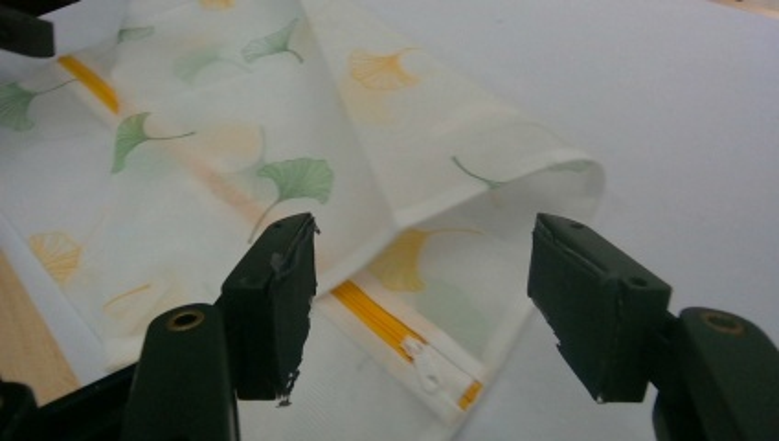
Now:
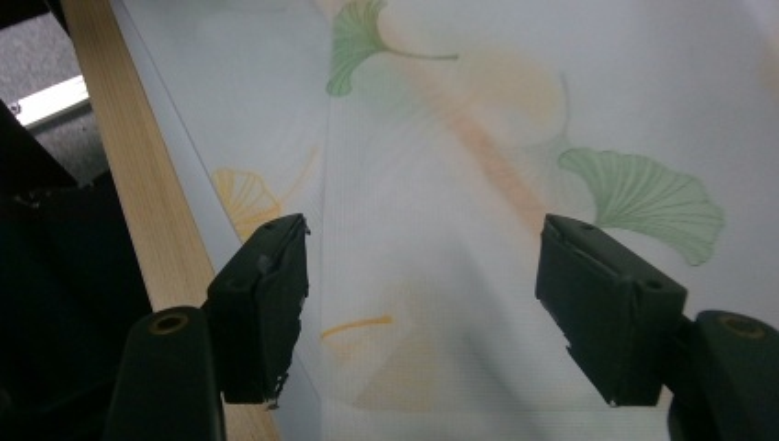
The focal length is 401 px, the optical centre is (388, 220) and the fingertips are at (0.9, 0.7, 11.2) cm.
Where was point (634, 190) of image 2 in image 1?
[299, 176]
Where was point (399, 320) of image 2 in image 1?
[157, 286]
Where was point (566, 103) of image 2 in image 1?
[263, 142]
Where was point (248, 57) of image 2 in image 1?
[55, 165]
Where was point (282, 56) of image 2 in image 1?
[79, 159]
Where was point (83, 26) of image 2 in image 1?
out of view
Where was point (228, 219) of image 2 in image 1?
[41, 264]
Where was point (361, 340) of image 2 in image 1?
[132, 303]
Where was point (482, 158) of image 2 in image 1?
[210, 184]
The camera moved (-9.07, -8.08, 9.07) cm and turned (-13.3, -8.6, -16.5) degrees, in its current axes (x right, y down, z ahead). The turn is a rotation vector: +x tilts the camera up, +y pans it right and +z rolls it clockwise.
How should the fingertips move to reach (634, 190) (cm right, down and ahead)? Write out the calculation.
In image 1: (299, 176)
Lens distortion: small
Without the rotation = (299, 176) rotated by (13.3, 8.6, 16.5) degrees = (387, 64)
Disparity in x = 387 - 634 = -247 px
Pixels from centre = 387 - 388 = -1 px
Depth = (focal length × move right - pixels from centre × move ahead) / disparity = (401 × (-9.07) - (-1) × 9.07) / (-247) = (-3637.07 - (-9.07)) / (-247) = -3628 / (-247) = 14.7 cm
Right of the camera = (x - centre x) × depth / focal length = (634 - 388) × 14.7 / 401 = 9.0 cm
Down from the camera = (y - centre y) × depth / focal length = (190 - 220) × 14.7 / 401 = -1.1 cm
From the fingertips = (right, down, depth) - fingertips = (9.0, -1.1, 14.7) - (0.9, 0.7, 11.2) = (8.1, -1.8, 3.5) cm
Between the fingers? no
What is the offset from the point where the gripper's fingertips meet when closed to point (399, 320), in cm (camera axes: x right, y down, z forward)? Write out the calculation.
In image 1: (157, 286)
Lens distortion: small
Without the rotation = (157, 286) rotated by (13.3, 8.6, 16.5) degrees = (234, 136)
Disparity in y = 136 - 320 = -184 px
Pixels from centre = 136 - 220 = -84 px
Depth = (focal length × move down - pixels from centre × move ahead) / disparity = (401 × (-8.08) - (-84) × 9.07) / (-184) = (-3240.08 - (-761.88)) / (-184) = -2478.2 / (-184) = 13.5 cm
Right of the camera = (x - centre x) × depth / focal length = (399 - 388) × 13.5 / 401 = 0.4 cm
Down from the camera = (y - centre y) × depth / focal length = (320 - 220) × 13.5 / 401 = 3.4 cm
From the fingertips = (right, down, depth) - fingertips = (0.4, 3.4, 13.5) - (0.9, 0.7, 11.2) = (-0.5, 2.7, 2.3) cm
Between the fingers? no
